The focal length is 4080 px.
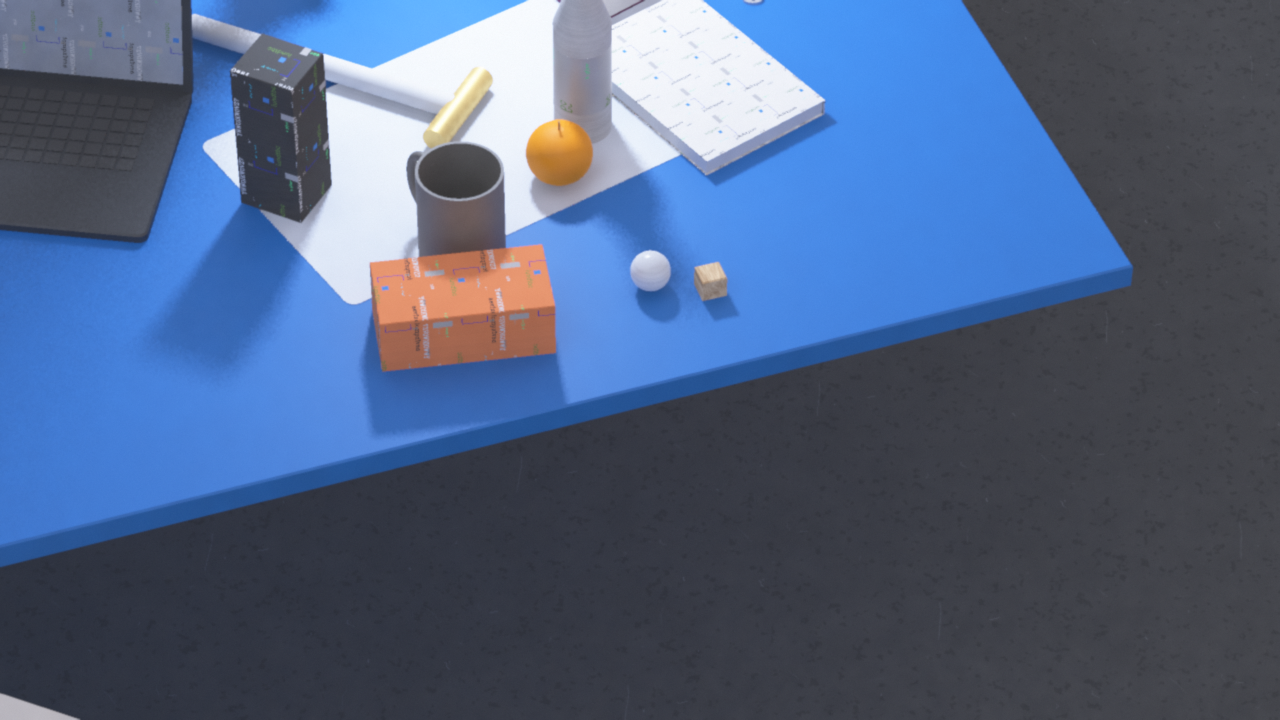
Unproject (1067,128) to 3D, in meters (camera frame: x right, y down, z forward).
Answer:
(0.554, -0.300, 5.281)

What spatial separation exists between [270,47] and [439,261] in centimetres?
27.6

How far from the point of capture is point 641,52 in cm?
424.6

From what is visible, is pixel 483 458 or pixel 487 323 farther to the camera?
pixel 483 458

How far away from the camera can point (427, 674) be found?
460.9 cm

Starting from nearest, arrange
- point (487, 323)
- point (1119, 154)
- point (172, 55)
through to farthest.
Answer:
point (487, 323), point (172, 55), point (1119, 154)

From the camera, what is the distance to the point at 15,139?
13.630 feet

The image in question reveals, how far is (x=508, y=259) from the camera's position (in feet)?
12.979

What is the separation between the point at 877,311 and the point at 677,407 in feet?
3.083

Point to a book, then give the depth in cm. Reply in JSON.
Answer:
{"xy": [705, 83], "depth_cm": 421.2}

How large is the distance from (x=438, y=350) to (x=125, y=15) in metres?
0.537

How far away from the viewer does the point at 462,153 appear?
401.4 centimetres

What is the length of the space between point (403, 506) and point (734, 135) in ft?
2.769

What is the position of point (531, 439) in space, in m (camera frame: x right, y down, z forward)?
(-0.130, 0.095, 4.875)

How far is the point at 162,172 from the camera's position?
4.121 meters

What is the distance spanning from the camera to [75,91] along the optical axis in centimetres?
421.0

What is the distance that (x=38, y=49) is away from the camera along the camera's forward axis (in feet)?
13.797
